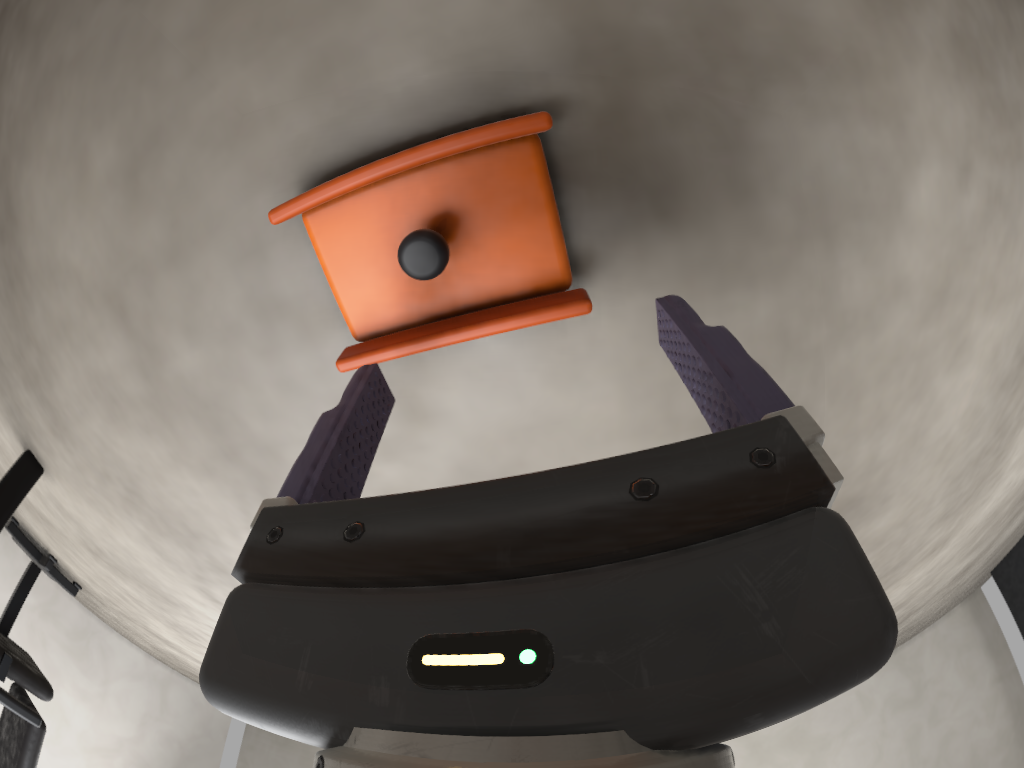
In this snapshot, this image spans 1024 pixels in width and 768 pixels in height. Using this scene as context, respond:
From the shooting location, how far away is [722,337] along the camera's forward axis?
0.11 m

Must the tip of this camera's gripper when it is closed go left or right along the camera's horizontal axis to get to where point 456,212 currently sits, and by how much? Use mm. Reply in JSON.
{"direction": "left", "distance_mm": 26}

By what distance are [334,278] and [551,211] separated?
0.11 meters

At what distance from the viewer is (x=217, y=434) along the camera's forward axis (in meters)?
0.26

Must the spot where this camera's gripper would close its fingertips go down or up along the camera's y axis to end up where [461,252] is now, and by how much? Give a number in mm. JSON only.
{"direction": "up", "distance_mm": 48}

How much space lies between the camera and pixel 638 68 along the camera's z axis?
0.441 feet

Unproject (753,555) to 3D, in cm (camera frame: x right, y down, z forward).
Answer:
(3.1, 2.2, 4.2)

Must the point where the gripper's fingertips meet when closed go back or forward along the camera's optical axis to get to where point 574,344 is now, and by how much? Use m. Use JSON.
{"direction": "forward", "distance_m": 0.063}

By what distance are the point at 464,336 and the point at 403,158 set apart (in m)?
0.08

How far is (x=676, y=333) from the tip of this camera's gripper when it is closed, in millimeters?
60

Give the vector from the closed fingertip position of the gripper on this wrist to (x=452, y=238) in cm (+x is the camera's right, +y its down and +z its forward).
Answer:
(-2.9, -5.4, 1.9)

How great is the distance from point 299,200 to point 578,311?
133 mm

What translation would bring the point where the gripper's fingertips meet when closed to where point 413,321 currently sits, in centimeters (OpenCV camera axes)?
(-5.1, -1.9, 4.3)

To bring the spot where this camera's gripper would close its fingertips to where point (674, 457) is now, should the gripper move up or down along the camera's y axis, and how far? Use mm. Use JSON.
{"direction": "down", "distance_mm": 25}

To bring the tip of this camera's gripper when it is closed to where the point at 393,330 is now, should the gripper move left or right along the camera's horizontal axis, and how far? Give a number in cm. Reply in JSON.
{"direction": "left", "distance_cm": 6.3}

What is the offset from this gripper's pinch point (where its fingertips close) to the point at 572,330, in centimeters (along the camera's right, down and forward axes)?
(3.1, -1.6, 5.8)

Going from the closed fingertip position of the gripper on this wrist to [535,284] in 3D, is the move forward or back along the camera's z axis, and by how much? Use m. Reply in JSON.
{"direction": "forward", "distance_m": 0.032}

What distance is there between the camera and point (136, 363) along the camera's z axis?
0.22m

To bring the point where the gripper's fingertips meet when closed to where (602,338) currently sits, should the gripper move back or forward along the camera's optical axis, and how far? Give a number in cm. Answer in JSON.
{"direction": "forward", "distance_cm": 6.1}

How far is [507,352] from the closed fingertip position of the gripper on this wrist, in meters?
0.07
